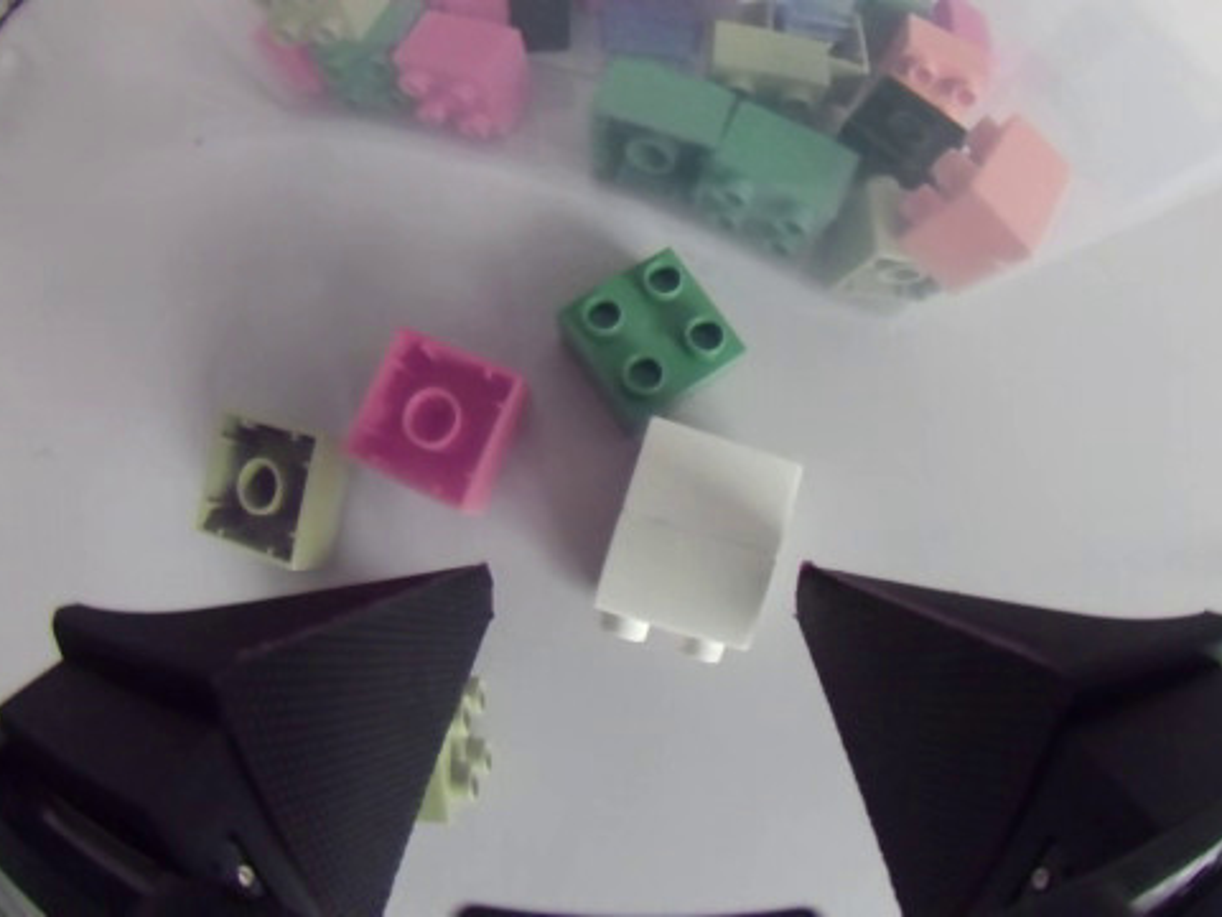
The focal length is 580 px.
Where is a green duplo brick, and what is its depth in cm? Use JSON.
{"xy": [650, 334], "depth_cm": 12.7}
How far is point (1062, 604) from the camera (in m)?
0.14
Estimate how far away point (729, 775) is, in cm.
12.7
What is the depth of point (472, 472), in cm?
11.7
